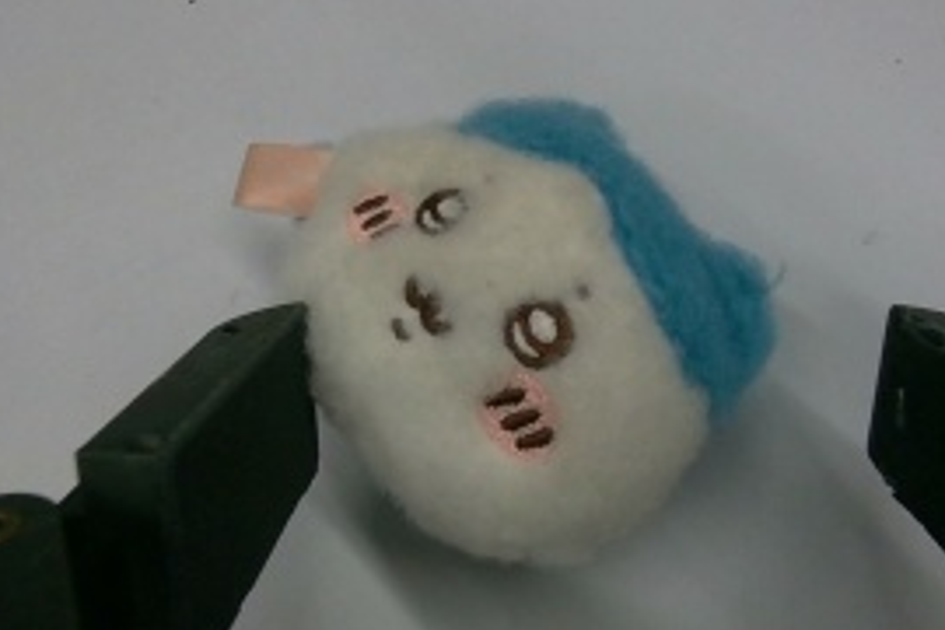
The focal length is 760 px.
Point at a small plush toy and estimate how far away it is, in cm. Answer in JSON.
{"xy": [540, 327], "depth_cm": 8.4}
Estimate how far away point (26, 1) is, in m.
0.159
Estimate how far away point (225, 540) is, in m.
0.069
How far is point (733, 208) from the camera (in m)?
0.127
